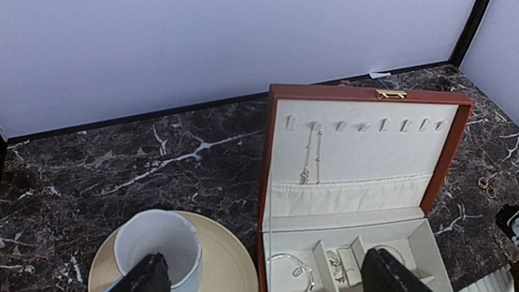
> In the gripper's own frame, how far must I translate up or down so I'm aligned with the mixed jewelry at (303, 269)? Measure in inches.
down 10.0
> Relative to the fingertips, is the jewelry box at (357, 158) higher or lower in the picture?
higher
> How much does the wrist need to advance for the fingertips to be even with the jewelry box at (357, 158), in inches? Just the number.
8.7
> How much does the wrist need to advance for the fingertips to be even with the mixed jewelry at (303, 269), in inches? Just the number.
7.2
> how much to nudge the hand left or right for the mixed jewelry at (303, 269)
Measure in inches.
right 2.0
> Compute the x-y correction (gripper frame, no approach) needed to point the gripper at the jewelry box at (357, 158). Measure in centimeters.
right 10.4, down 11.0
